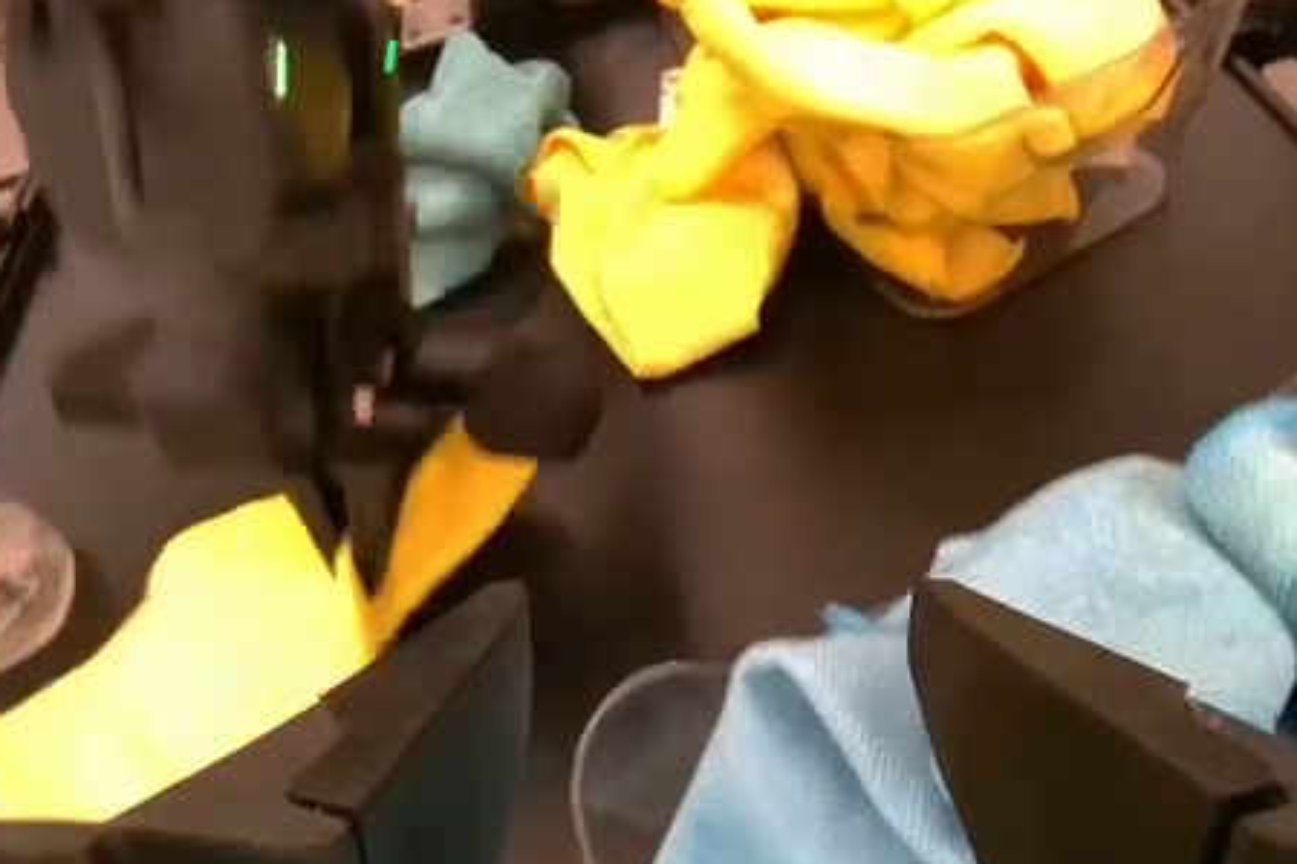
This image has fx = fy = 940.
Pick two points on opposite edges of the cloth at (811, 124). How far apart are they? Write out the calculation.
True size ~ 29.5 cm
Opposite edges: (536, 193), (1170, 36)
Size in the image = sqrt((1170 - 536)**2 + (193 - 36)**2) = 653 px
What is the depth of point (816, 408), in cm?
40.5
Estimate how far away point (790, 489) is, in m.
0.384
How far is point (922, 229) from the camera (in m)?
0.397
